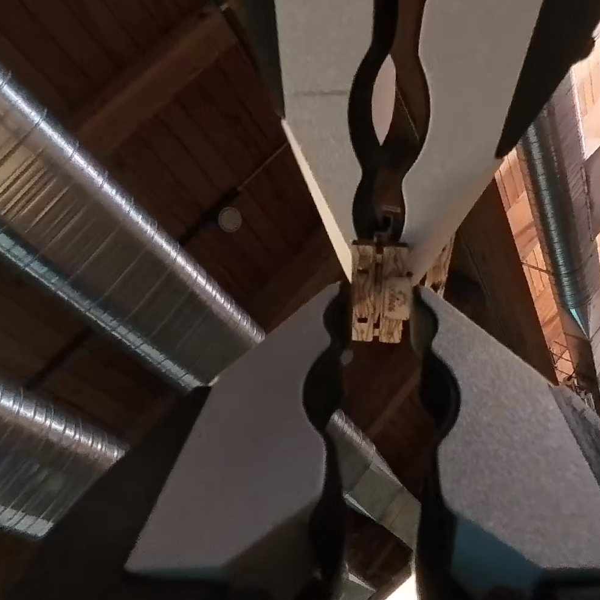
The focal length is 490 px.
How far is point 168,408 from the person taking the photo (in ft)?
9.233

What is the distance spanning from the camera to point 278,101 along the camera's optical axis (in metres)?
0.137

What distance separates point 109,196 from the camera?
188.4 cm

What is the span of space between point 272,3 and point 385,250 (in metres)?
0.066

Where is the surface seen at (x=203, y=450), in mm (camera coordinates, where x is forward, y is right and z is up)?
(83, -15, -25)

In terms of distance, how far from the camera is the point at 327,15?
4.80 inches

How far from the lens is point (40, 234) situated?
1.796m

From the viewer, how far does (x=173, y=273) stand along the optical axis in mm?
2059

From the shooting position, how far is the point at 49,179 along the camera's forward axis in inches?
69.79

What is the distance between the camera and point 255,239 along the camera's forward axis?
2.913 metres

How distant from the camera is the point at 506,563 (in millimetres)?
59

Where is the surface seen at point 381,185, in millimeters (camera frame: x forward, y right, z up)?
(3015, 535, 688)

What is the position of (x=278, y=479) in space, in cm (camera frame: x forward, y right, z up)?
(7.6, -0.3, -2.8)
